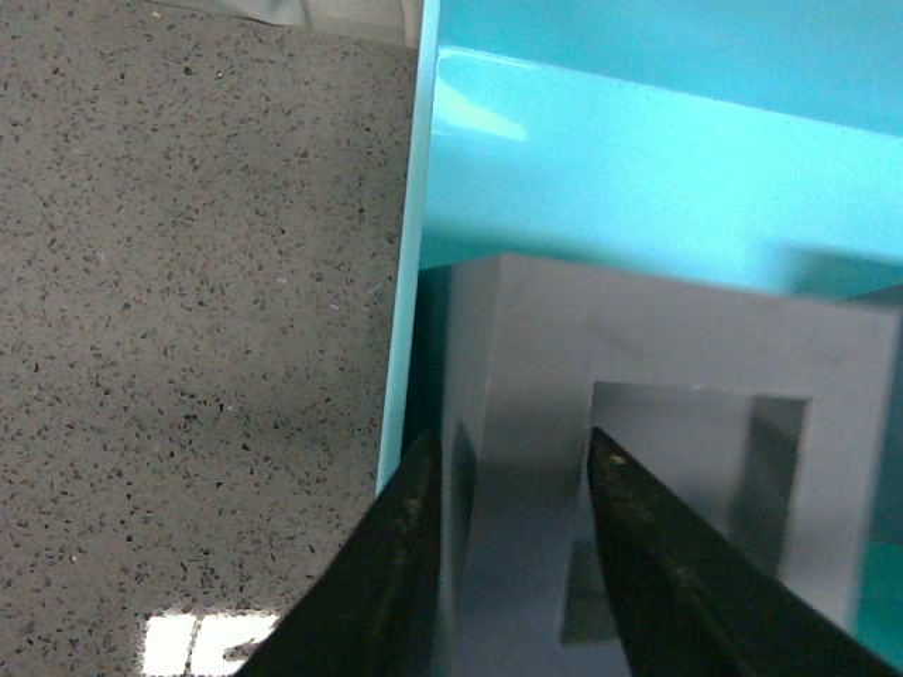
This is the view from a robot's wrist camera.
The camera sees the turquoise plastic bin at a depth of 10 inches.
